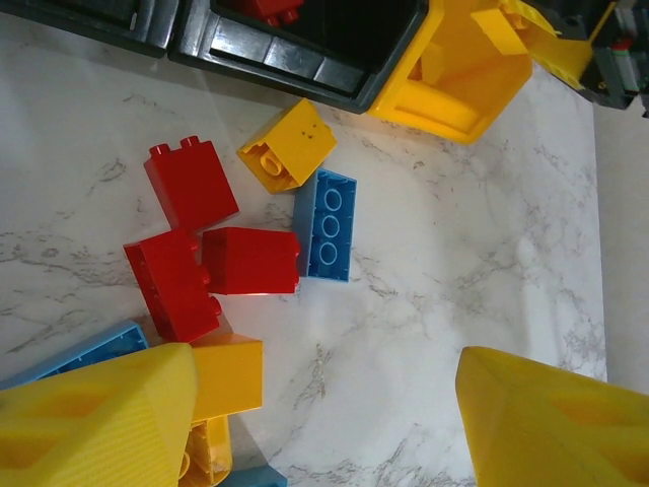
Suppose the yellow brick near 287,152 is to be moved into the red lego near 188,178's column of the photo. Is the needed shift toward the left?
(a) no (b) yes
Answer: (b) yes
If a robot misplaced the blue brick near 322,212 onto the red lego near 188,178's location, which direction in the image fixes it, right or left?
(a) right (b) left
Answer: (a) right
